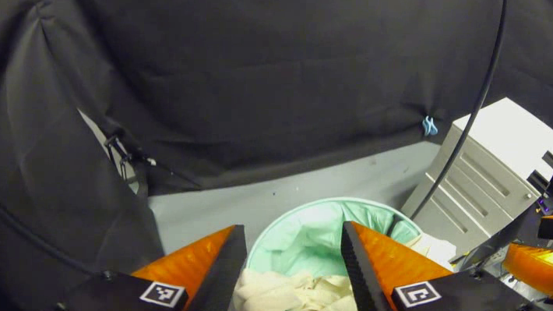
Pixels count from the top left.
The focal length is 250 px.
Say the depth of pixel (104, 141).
Approx. 780 mm.

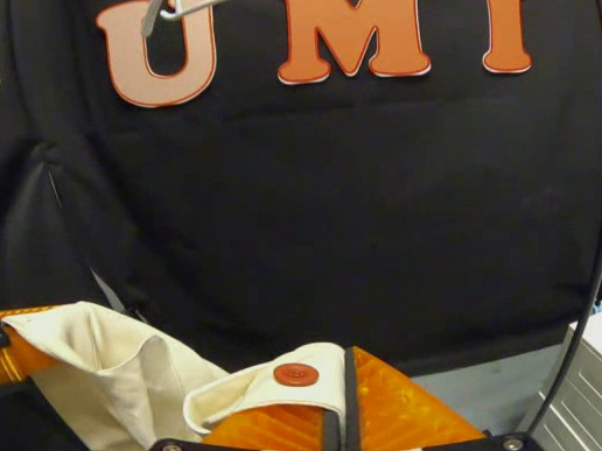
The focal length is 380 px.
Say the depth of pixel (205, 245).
Approx. 977 mm.

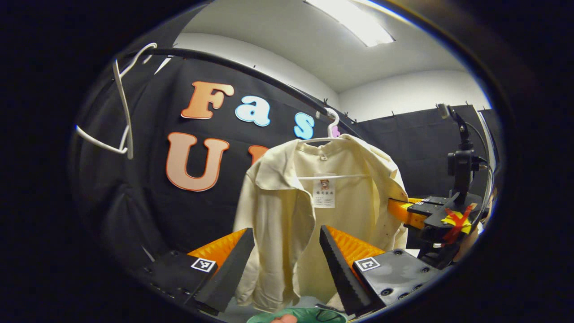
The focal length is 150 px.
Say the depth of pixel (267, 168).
Approx. 286 mm.

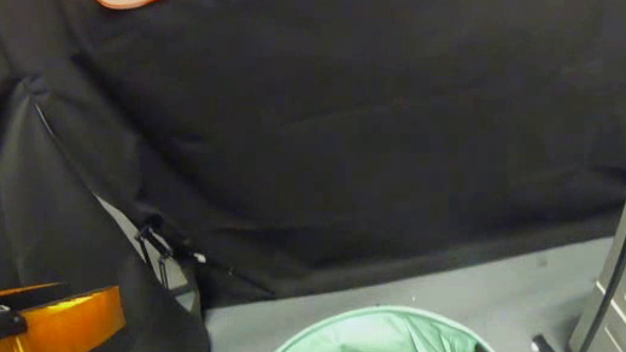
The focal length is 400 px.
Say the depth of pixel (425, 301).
Approx. 1010 mm.

